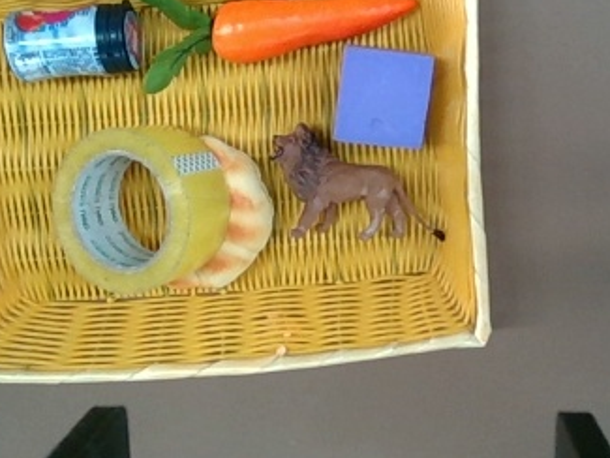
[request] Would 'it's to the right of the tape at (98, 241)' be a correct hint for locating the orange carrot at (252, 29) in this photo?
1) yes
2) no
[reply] 1
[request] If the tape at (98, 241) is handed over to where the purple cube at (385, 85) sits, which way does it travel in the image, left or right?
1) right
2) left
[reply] 1
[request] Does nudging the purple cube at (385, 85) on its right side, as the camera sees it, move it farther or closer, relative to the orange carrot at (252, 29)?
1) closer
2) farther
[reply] 1
